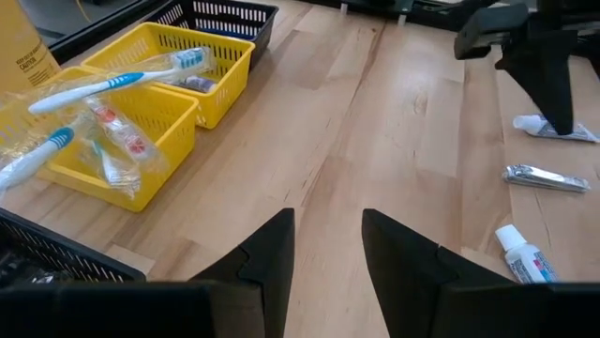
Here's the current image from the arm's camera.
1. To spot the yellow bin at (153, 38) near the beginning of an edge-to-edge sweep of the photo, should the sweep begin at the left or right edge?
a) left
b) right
a)
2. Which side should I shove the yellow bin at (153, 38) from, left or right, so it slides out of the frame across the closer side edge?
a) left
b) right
b)
